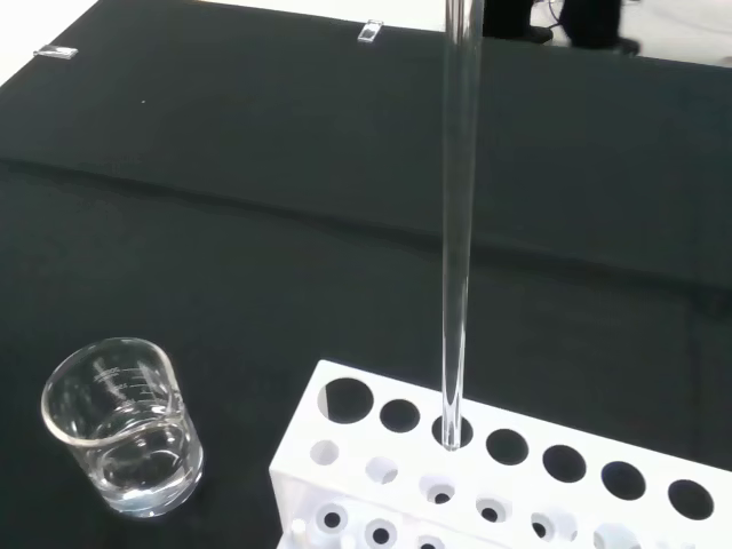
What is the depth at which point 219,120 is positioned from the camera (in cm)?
71.6

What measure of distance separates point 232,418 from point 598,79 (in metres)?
0.538

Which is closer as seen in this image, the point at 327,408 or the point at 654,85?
the point at 327,408

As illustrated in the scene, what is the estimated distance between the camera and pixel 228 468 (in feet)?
1.483

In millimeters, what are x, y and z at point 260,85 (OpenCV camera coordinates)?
(-118, -207, 761)

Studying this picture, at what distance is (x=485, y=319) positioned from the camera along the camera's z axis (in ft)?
1.746

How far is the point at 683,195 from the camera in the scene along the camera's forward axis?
62.6 centimetres

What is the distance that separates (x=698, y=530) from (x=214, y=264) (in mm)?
395

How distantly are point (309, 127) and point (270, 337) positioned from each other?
0.269m

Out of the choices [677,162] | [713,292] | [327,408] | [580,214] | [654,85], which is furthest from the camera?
[654,85]

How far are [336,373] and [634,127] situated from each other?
45.8cm

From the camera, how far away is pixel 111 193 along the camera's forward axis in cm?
64.0

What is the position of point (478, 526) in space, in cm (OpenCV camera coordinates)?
(5.2, 12.1, 33.8)

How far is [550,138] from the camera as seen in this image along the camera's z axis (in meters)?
0.686

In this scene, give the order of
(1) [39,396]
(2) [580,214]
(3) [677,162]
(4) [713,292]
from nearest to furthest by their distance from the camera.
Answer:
(1) [39,396]
(4) [713,292]
(2) [580,214]
(3) [677,162]

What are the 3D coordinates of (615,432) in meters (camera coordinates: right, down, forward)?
(0.163, 0.104, 0.465)

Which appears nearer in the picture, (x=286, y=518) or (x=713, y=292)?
(x=286, y=518)

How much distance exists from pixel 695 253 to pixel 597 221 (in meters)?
0.081

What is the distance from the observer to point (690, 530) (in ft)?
1.094

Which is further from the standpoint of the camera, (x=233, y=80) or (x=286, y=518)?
(x=233, y=80)

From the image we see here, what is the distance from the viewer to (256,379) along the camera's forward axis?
0.499 meters

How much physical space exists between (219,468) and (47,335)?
18.2 centimetres

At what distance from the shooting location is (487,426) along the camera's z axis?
37.2 centimetres
